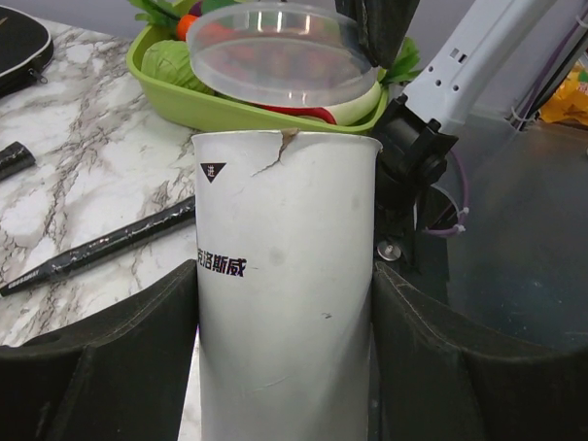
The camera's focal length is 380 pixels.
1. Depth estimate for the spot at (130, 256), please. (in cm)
41.6 centimeters.
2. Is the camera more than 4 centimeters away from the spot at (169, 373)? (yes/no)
Yes.
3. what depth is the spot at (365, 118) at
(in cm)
54.5 centimeters.
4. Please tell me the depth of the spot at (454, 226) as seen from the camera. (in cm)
50.8 centimeters.
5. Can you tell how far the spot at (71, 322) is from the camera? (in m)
0.365 meters.
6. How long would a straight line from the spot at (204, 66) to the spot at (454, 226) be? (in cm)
46.4 centimeters.
